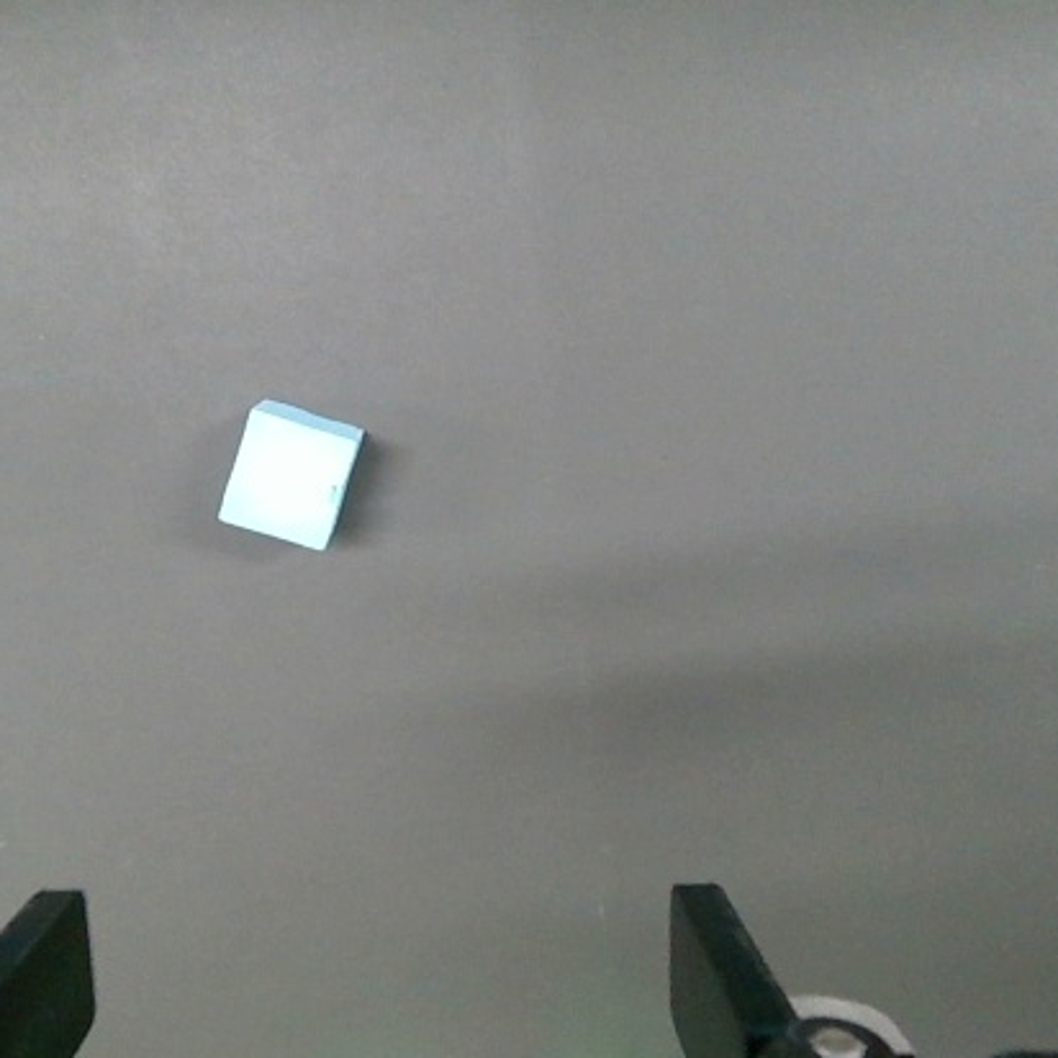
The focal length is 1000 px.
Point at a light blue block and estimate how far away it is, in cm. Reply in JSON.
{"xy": [288, 486], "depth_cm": 52.6}
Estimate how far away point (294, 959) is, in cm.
65.2
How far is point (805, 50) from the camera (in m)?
0.532
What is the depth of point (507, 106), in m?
0.537
